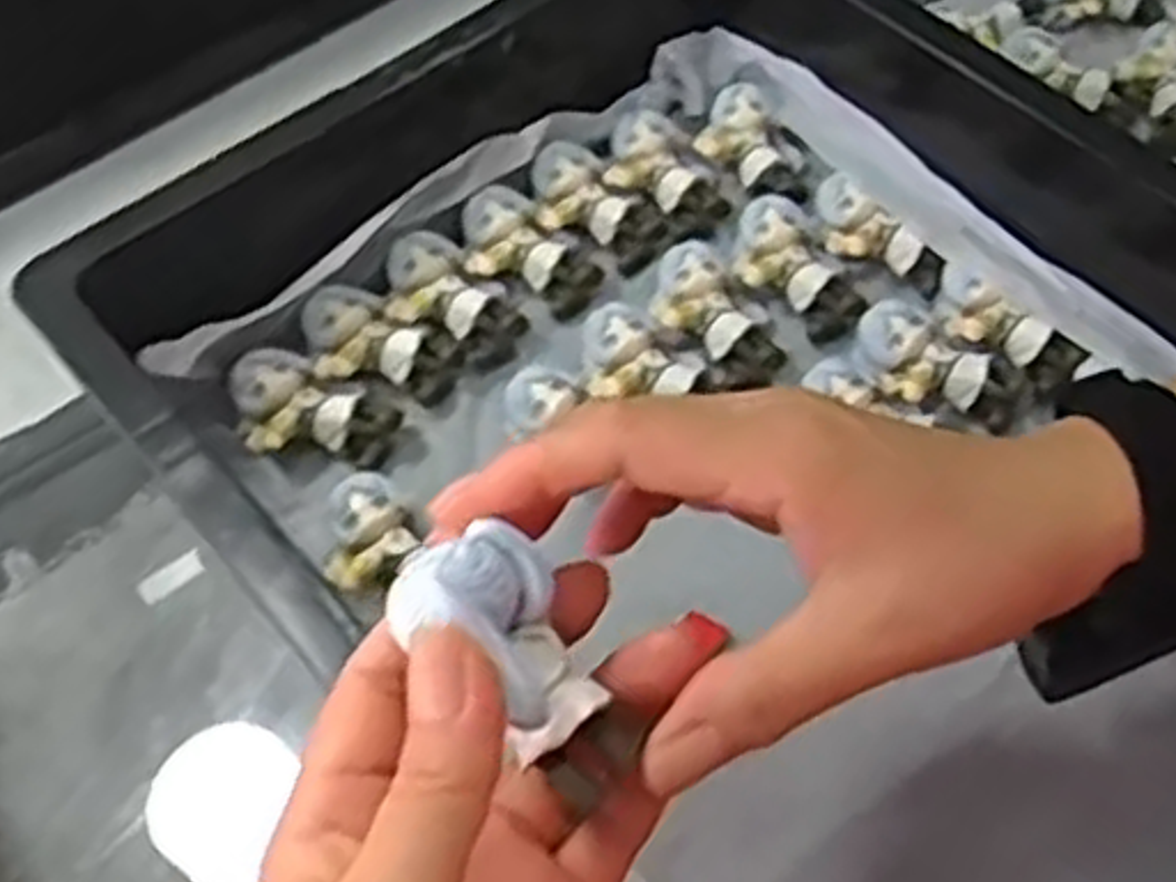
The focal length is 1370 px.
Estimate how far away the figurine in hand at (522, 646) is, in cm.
28.5
